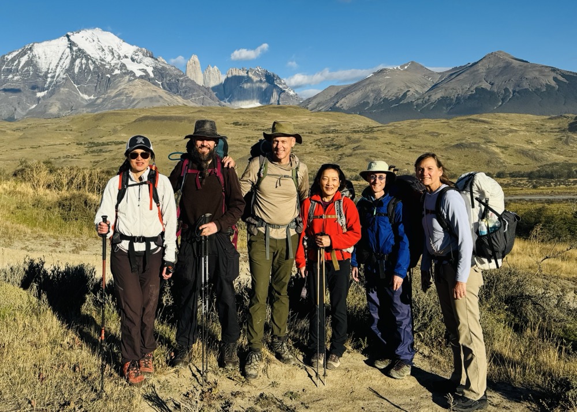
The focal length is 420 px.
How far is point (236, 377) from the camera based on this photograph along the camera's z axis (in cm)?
408

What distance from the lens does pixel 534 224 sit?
17.8 m

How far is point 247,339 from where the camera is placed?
4434mm

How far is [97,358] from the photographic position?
4.09 m

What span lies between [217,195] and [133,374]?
1771mm

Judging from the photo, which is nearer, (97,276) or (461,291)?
(461,291)

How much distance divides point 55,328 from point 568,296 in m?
9.08

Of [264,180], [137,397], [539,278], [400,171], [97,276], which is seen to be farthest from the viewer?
[400,171]

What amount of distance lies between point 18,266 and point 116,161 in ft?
172

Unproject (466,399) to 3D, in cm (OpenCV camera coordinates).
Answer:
(154, 167, 366)

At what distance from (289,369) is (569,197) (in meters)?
32.4

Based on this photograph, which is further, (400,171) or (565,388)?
(400,171)

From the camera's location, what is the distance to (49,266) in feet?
25.8

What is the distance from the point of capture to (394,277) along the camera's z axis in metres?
4.07

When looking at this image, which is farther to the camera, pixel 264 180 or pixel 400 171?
pixel 400 171

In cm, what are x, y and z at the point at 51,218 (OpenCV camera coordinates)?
(-634, 33, 1133)

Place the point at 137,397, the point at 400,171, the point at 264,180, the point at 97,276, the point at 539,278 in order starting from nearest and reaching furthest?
the point at 137,397 < the point at 264,180 < the point at 97,276 < the point at 539,278 < the point at 400,171

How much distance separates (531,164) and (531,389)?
79037 mm

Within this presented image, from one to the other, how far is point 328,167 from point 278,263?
111 centimetres

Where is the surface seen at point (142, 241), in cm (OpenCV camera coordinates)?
(-128, 31, 372)

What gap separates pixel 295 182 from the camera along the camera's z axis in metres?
4.25

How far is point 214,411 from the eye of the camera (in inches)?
138

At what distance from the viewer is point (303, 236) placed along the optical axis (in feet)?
14.6
